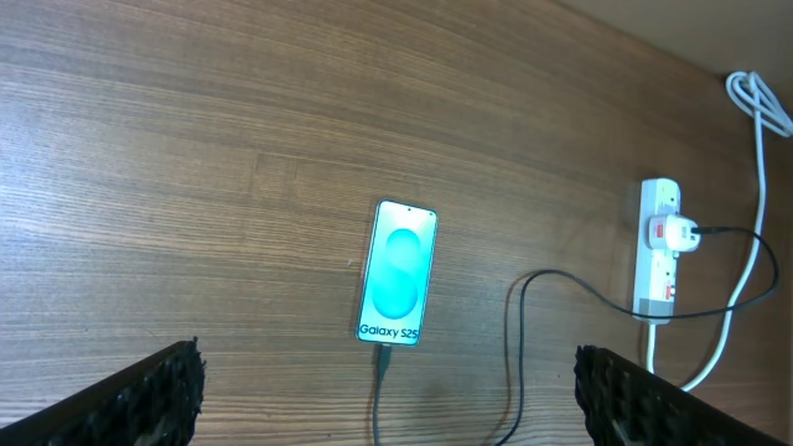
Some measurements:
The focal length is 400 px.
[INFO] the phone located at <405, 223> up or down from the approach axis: Down.
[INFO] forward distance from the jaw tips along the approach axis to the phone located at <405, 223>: 0.311 metres.
